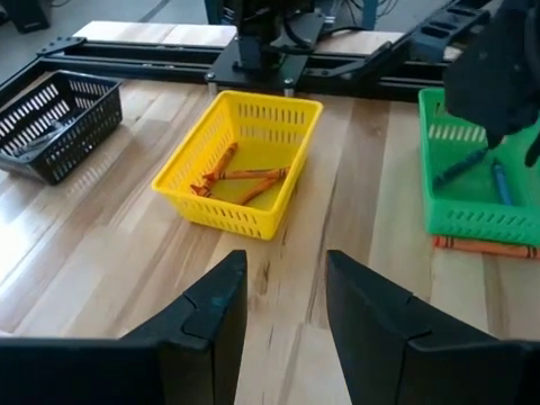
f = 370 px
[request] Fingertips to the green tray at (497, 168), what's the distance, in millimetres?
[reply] 331 millimetres
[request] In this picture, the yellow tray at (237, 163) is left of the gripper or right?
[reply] left
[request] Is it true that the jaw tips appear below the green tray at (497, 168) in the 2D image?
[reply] yes
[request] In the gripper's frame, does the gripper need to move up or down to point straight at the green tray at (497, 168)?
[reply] down
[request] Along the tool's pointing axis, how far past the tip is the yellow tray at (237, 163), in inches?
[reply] 11.5 inches
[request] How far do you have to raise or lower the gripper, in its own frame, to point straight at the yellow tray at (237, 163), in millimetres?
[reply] down: 37 millimetres
